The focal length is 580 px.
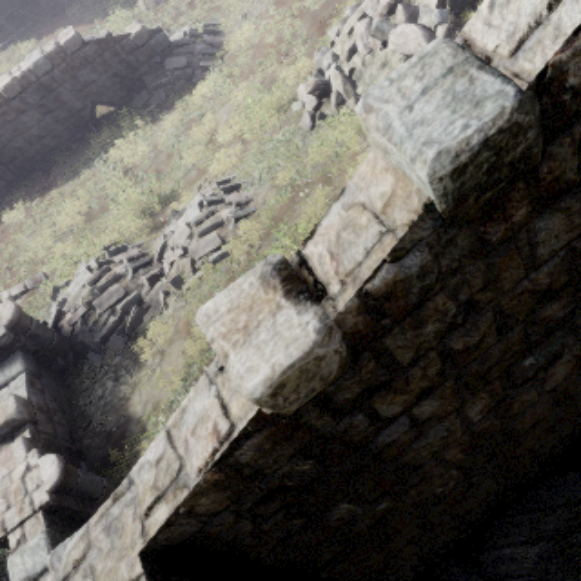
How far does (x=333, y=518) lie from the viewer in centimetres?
469

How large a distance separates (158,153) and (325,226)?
1723 cm

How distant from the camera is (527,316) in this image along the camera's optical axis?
13.5 feet

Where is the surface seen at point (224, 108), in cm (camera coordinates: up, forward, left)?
(531, 1925, 175)

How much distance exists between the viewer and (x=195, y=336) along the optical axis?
525 inches

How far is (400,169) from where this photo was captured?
3239mm

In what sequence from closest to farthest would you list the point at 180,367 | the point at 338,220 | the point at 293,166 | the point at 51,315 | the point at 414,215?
the point at 414,215, the point at 338,220, the point at 180,367, the point at 293,166, the point at 51,315

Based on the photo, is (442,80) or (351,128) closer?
(442,80)

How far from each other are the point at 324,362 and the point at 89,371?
1263cm

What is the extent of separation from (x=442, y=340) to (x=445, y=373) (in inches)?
15.5

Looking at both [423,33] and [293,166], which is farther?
[293,166]

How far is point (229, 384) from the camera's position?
3.73 metres

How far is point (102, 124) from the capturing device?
22.7 metres

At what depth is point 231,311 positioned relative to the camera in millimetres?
3542

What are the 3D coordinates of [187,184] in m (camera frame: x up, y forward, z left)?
(2.80, 17.78, 2.65)

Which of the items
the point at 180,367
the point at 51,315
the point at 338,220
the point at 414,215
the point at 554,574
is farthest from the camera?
the point at 51,315

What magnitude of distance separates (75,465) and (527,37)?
459 inches

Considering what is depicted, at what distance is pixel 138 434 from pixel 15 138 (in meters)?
13.7

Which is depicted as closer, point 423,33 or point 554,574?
point 554,574

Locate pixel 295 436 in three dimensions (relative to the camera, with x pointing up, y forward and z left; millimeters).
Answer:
(-961, 3732, -45)

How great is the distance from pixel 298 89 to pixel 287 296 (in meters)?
13.6

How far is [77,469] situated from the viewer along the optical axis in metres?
11.5

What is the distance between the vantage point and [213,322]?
356 centimetres
